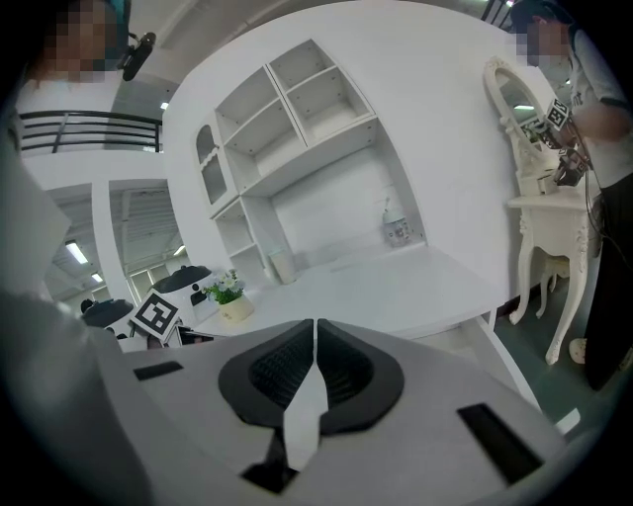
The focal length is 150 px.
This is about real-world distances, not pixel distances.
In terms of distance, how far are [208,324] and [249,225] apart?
494 mm

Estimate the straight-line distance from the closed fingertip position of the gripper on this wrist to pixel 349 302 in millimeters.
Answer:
279

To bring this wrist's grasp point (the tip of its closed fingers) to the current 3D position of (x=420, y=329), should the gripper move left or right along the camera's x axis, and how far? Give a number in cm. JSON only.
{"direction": "right", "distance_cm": 17.3}

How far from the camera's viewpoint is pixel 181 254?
342.2 centimetres

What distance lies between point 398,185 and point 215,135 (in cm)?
100.1

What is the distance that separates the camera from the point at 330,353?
83 millimetres

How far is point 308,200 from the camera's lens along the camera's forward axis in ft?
2.692

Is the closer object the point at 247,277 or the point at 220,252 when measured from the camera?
the point at 247,277

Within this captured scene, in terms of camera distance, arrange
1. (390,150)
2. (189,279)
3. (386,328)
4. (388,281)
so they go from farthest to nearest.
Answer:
(189,279) > (390,150) > (388,281) > (386,328)

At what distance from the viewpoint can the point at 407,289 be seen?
0.307 metres

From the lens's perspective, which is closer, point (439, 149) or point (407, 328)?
point (407, 328)

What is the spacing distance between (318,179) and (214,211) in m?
0.626

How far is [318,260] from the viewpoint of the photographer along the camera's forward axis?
89.1 centimetres

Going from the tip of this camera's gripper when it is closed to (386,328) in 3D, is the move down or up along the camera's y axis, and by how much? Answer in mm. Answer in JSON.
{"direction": "down", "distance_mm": 85}

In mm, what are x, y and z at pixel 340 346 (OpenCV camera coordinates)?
(13, 55, 75)

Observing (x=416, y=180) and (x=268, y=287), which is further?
(x=268, y=287)

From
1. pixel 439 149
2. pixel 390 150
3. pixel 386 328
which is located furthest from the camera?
pixel 439 149

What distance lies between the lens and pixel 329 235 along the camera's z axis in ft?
2.725

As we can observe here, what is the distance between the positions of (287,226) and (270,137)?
1.831 feet

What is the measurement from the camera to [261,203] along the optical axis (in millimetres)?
812

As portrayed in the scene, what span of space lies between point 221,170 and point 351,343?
92.8cm

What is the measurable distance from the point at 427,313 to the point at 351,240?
60.8 cm

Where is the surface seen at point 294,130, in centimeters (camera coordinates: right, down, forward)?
(-13.7, -68.8, 73.3)

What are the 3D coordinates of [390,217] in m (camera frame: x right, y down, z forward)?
(0.283, -0.121, 0.545)

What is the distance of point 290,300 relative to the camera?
0.504m

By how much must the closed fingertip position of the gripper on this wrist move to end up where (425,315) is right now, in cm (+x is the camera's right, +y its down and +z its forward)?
(19.1, 6.1, 10.4)

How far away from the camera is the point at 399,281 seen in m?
0.355
